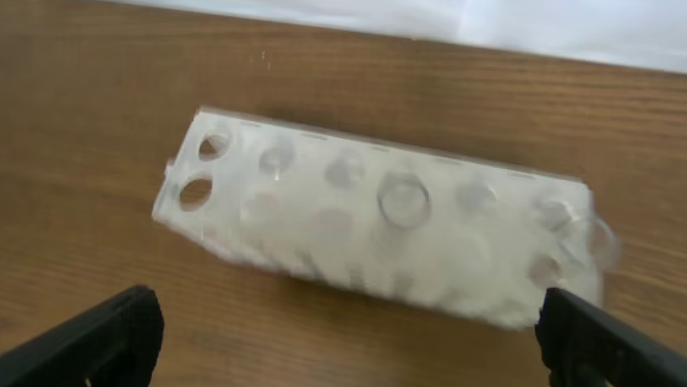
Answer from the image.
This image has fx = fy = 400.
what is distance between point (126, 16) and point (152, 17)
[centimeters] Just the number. 2.4
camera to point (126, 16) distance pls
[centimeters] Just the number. 34.7
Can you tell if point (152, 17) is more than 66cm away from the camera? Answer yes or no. no
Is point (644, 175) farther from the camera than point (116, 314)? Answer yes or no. yes
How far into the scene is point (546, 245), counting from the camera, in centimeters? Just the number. 16.2
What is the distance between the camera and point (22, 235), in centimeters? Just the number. 27.7
